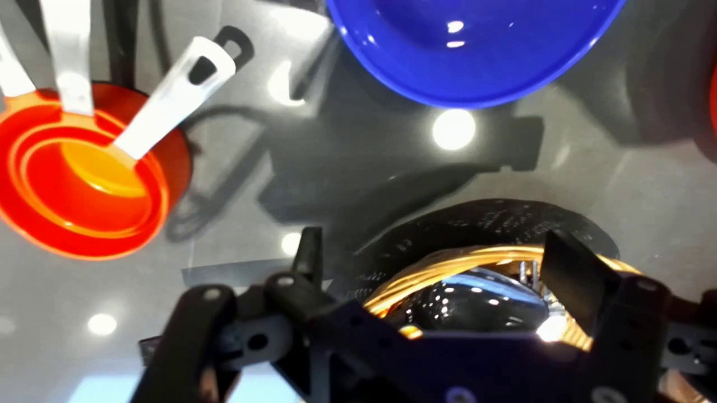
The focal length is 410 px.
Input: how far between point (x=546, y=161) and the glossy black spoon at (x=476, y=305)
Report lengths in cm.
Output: Close to 10.6 centimeters.
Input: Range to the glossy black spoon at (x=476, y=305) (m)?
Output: The glossy black spoon at (x=476, y=305) sits about 0.278 meters away.
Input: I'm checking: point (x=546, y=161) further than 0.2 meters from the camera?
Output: Yes
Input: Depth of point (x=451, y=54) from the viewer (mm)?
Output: Approximately 228 millimeters.
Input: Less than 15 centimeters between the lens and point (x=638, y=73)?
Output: No
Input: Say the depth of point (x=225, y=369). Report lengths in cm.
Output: Maybe 10.8 centimeters.
